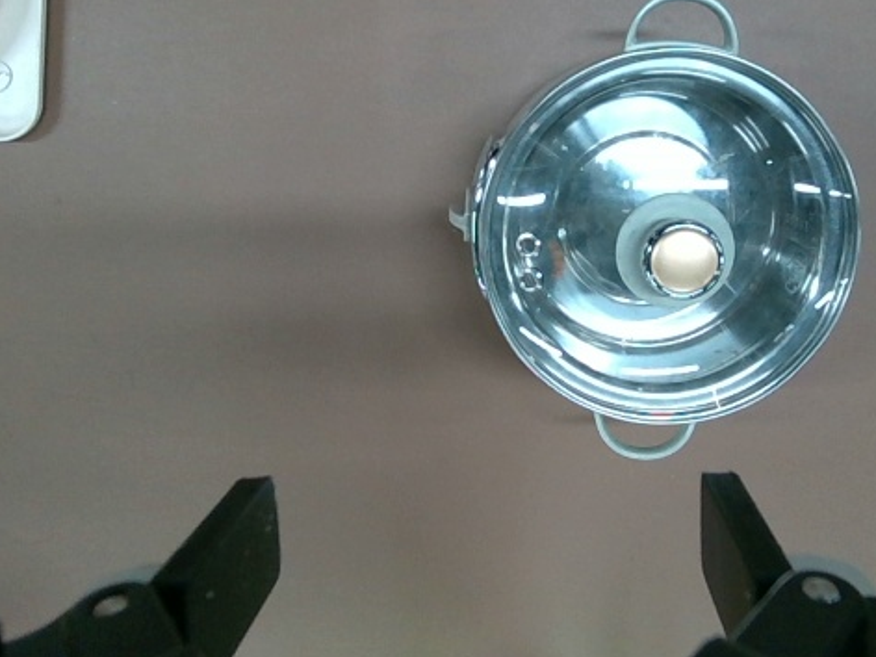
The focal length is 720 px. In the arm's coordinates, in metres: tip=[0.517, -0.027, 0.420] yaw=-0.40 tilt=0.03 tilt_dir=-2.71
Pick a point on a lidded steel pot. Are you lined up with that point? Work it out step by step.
Lidded steel pot: pixel (665, 255)
Spot straight below the gripper: (527, 246)
Offset right in the image ≈ 0.079 m
Offset up in the image ≈ 0.008 m
Image right, in the arm's axes = (cos(yaw), sin(yaw)) = (cos(-0.40), sin(-0.40)) = (0.921, -0.389)
Image up, in the arm's axes = (-sin(yaw), cos(yaw)) = (0.389, 0.921)
Move = offset right * image right + offset up * image up = 0.079 * (0.921, -0.389) + 0.008 * (0.389, 0.921) = (0.076, -0.023) m
Target = tip + move = (0.517, -0.027) + (0.076, -0.023) = (0.593, -0.050) m
Length of the move = sqrt(0.076^2 + (-0.023)^2) = 0.079 m
Lined up (within 0.02 m)? 0.079 >= 0.02, so no
